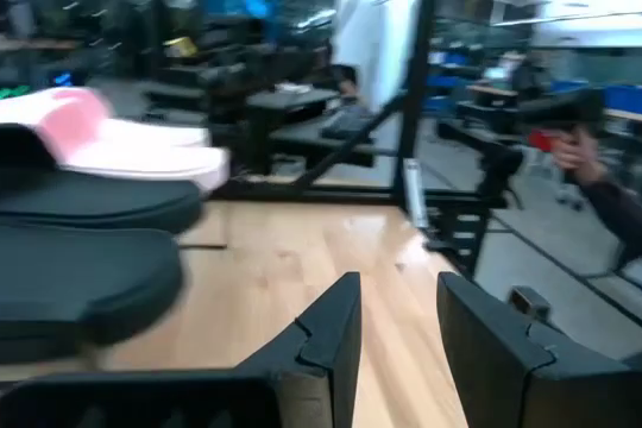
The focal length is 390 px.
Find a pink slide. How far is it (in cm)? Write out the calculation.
Pixel: (100, 144)
Opposite edges: (0, 101), (222, 182)
Size in pixels = √((222 − 0)² + (182 − 101)²) = 236 px
Physical size ≈ 20.3 cm
Depth = focal length × physical size / size in pixels = 390 × 20.3 / 236 = 33.5 cm
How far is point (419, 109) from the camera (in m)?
0.810
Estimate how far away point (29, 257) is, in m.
0.181
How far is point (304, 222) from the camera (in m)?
0.720
